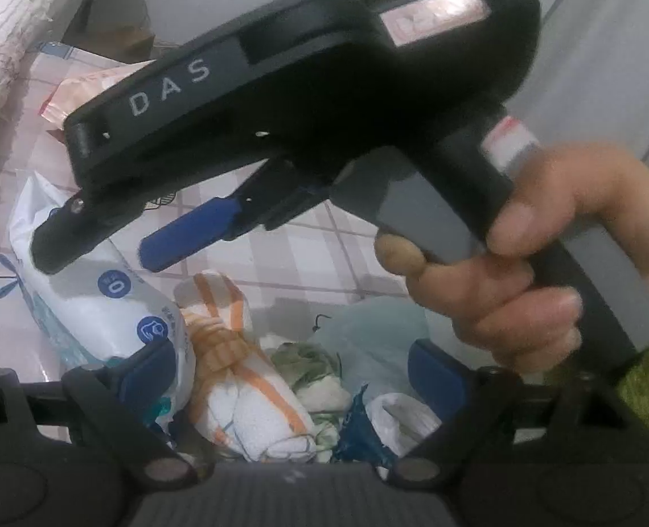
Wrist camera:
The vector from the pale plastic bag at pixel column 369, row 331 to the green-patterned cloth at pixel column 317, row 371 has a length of 4.7 centimetres.
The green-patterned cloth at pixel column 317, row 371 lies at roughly 21.3 centimetres from the camera.
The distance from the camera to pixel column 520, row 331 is 12.6 centimetres.
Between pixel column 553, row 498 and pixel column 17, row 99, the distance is 44.9 centimetres.
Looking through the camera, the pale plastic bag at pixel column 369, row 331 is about 24.6 centimetres away.
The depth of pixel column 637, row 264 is 11.2 centimetres.
